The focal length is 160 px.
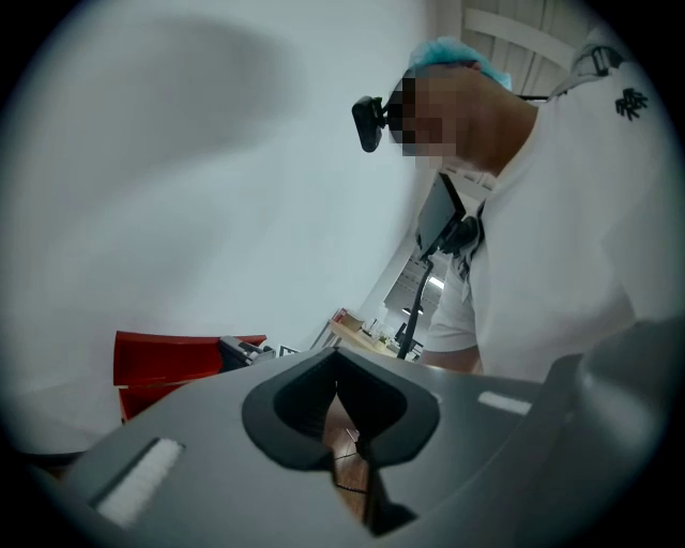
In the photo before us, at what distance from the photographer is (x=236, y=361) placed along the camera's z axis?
0.27 metres

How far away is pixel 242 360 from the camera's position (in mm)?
262
